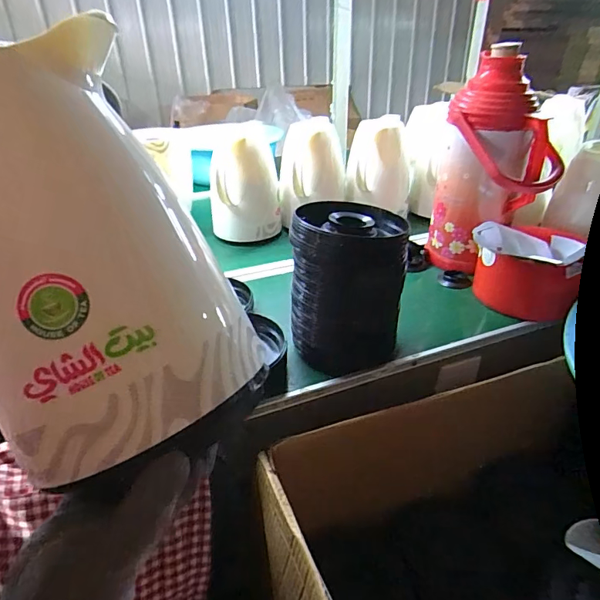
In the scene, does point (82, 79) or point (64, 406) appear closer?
point (64, 406)

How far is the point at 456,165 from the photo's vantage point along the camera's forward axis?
2.662ft

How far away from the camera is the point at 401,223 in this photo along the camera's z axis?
2.100 ft

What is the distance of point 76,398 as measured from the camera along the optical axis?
21.8cm

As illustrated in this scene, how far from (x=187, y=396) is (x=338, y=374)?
424 millimetres

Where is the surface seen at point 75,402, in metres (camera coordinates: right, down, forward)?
(-0.110, 0.050, 0.218)

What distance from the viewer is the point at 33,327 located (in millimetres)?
213

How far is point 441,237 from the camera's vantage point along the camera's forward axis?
2.918ft

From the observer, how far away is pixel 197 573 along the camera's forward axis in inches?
16.29

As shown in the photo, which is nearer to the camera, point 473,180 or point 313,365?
point 313,365

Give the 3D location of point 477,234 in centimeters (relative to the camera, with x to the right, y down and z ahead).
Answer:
(28.8, -10.7, 72.0)

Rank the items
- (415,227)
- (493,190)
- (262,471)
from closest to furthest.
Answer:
(262,471) → (493,190) → (415,227)

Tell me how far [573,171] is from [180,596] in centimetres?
90.0

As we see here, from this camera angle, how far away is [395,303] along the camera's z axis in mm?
590

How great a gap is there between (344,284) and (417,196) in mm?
695

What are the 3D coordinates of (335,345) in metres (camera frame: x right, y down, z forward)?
(0.049, 0.065, 0.627)

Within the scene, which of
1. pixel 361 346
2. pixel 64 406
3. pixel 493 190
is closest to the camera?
pixel 64 406

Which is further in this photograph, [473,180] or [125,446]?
[473,180]

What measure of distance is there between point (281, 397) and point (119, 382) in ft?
1.265

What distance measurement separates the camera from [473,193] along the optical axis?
815mm

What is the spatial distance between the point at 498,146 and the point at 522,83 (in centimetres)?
10.3

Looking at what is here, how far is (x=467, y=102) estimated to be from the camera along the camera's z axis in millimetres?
795

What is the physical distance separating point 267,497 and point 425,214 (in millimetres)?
872
